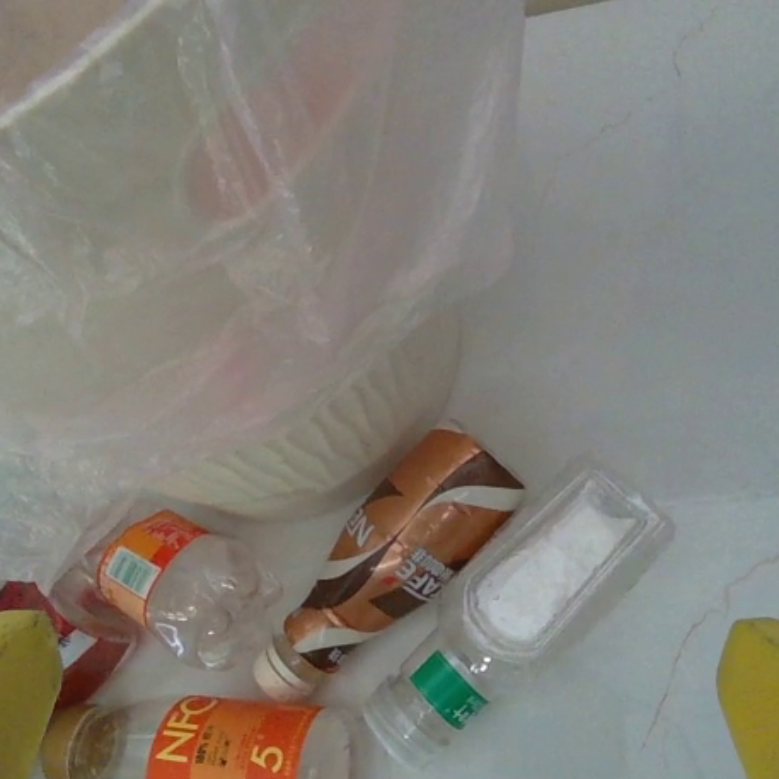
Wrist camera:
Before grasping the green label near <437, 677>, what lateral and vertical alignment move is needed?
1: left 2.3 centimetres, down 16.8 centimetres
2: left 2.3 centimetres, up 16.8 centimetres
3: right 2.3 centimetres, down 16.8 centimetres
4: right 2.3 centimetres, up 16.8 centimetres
3
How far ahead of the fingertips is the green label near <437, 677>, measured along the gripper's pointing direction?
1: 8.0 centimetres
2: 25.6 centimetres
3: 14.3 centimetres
3
